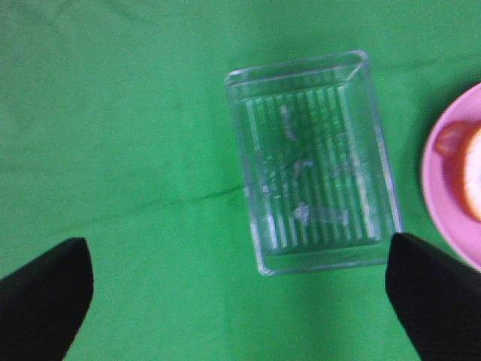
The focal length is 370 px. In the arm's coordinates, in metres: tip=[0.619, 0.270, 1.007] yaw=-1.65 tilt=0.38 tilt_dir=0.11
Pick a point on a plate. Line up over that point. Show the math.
Plate: at (460, 229)
Where the gripper would land: (253, 196)
Gap right in the picture: about 0.203 m
Gap up in the picture: about -0.027 m
Picture right, in the arm's axes = (cos(yaw), sin(yaw)) = (cos(-1.65), sin(-1.65)) = (-0.079, -0.997)
Picture up, in the arm's axes = (-sin(yaw), cos(yaw)) = (0.997, -0.079)
Move = gap right * picture right + gap up * picture up = 0.203 * (-0.079, -0.997) + (-0.027) * (0.997, -0.079) = (-0.043, -0.200) m
Goal = tip + move = (0.619, 0.270) + (-0.043, -0.200) = (0.576, 0.070) m
Distance to move = sqrt((-0.043)^2 + (-0.200)^2) = 0.205 m
Lined up before the move (within 0.02 m)? 0.205 >= 0.02, so no
